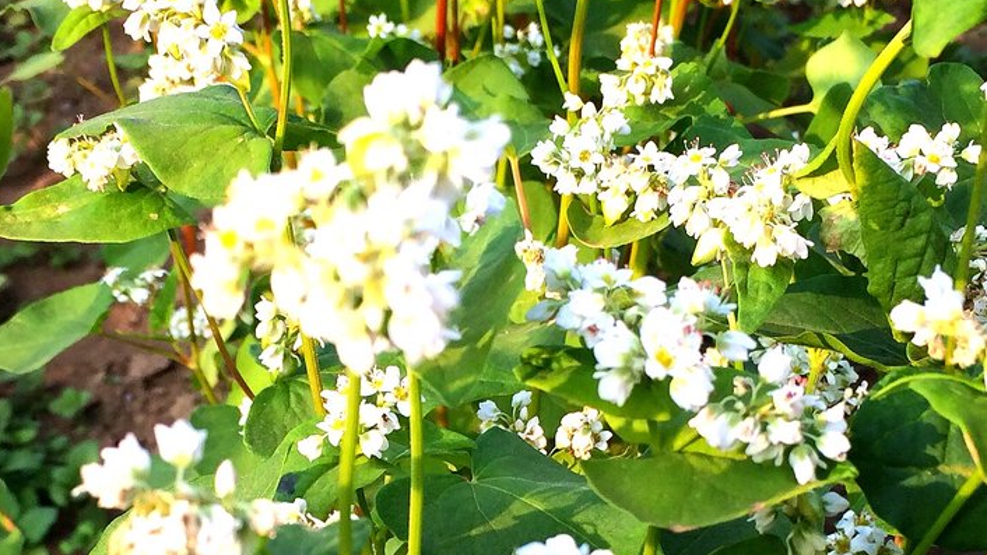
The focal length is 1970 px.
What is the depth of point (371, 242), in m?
0.221
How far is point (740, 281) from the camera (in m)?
0.315
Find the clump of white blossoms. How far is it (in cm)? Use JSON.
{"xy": [365, 224], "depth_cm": 22.1}
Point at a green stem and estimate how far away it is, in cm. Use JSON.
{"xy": [283, 13], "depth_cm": 34.3}
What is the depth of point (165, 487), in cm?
23.3
